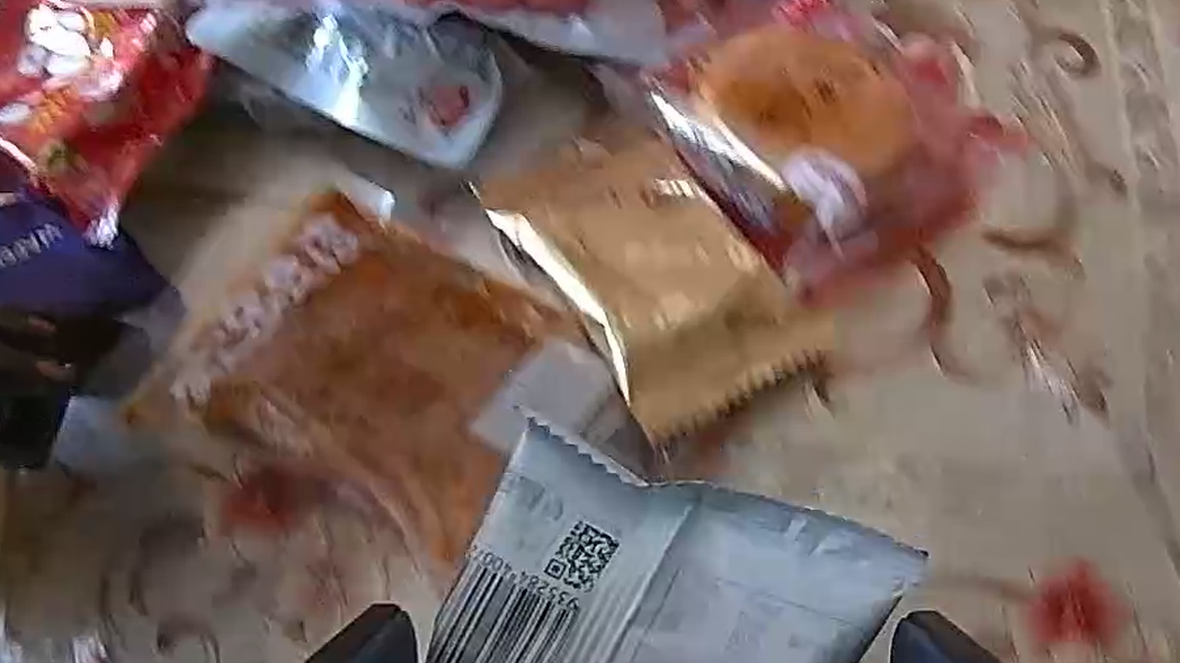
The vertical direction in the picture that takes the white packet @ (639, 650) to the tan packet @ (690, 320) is up.
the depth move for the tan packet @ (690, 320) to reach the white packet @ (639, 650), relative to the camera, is closer
